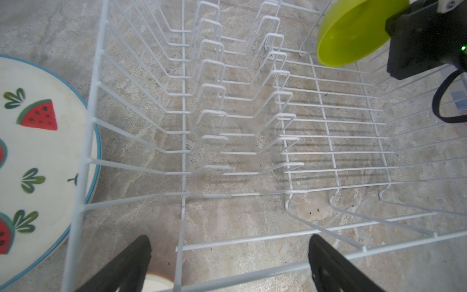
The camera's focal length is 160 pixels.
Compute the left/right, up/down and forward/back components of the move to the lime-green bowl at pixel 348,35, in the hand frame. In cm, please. To land the fingertips on the lime-green bowl at pixel 348,35, translate the gripper 19.8 cm to the right, 12.4 cm up and 25.2 cm forward.
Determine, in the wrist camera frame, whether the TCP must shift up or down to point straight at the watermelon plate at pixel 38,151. To face the watermelon plate at pixel 38,151 head-on, the arm should shift in its camera frame up.
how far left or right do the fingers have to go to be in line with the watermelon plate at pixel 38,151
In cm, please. In the left-right direction, the watermelon plate at pixel 38,151 is displaced from the claw by 18.9 cm to the left.
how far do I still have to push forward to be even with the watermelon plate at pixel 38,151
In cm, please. The gripper's remaining advance to be level with the watermelon plate at pixel 38,151 is 8.5 cm.
